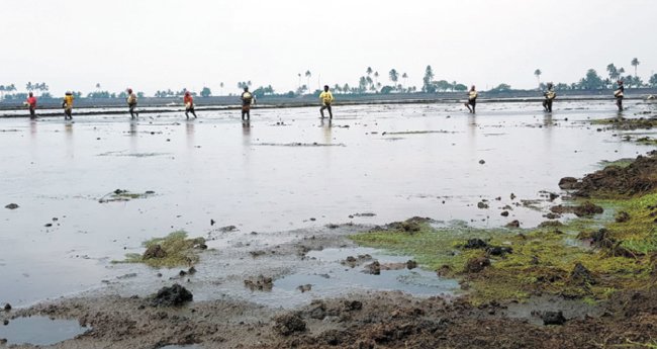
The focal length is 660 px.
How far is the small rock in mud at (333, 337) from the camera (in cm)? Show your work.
Edges: (318, 337), (344, 337)
Actual span: about 18.9 cm
Apparent span = 344 - 318 = 26 px
Distance = focal length * actual span / apparent span = 660 * 18.9 / 26 = 479.8 cm
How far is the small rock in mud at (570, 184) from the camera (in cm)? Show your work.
Edges: (557, 183), (579, 183)
Actual span: about 38.1 cm
Apparent span = 579 - 557 = 22 px
Distance = focal length * actual span / apparent span = 660 * 38.1 / 22 = 1143.0 cm
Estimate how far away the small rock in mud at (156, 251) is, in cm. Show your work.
Edges: (142, 255), (166, 252)
Actual span: about 27.5 cm
Apparent span = sqrt((166 - 142)^2 + (255 - 252)^2) = 24 px
Distance = focal length * actual span / apparent span = 660 * 27.5 / 24 = 756.2 cm
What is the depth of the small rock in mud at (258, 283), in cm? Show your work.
Edges: (243, 281), (273, 283)
Actual span: about 30.2 cm
Apparent span = sqrt((273 - 243)^2 + (283 - 281)^2) = 30 px
Distance = focal length * actual span / apparent span = 660 * 30.2 / 30 = 664.4 cm
